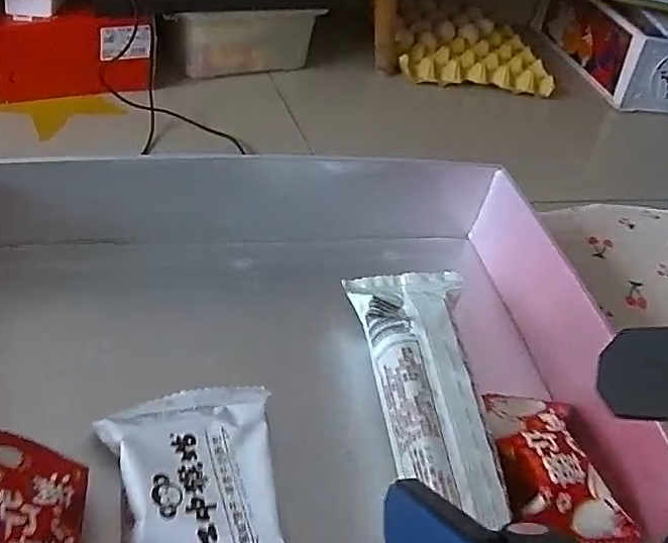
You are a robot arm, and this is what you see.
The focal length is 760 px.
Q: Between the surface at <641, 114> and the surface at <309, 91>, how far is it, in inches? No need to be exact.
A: About 25 inches
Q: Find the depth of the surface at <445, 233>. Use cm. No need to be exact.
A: About 36 centimetres
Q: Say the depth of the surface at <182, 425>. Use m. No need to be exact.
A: About 0.23 metres
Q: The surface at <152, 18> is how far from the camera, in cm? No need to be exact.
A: About 95 centimetres
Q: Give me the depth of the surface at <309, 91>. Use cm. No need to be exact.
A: About 109 centimetres
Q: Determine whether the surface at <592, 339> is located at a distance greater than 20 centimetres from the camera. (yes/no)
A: Yes
